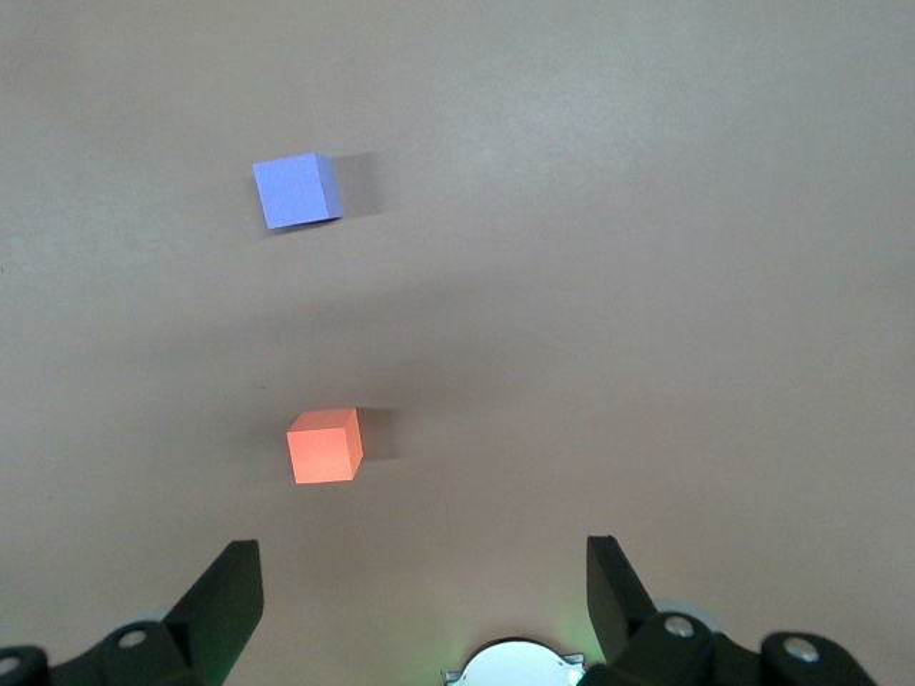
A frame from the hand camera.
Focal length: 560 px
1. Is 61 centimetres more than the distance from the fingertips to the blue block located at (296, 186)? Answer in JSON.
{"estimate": true}
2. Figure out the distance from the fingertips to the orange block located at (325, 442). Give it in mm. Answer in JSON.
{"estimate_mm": 436}
